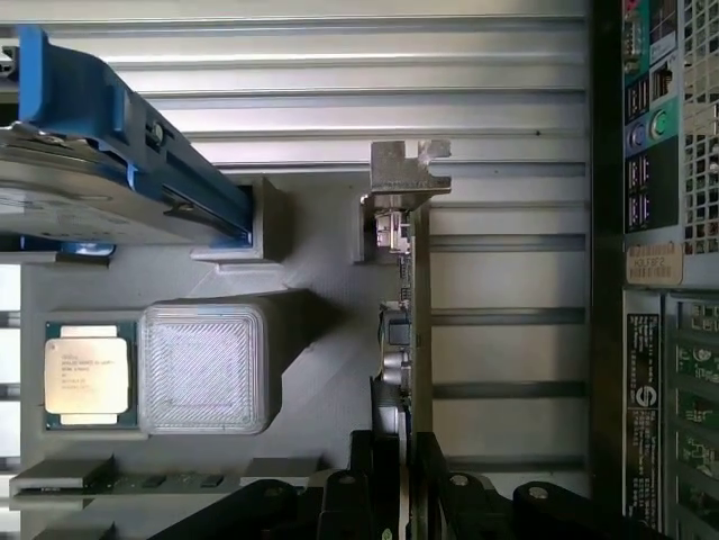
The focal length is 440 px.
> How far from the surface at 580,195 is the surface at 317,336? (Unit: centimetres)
about 16 cm
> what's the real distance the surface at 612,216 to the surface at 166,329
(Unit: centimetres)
about 21 cm
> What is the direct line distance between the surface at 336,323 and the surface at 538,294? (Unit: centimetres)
about 11 cm
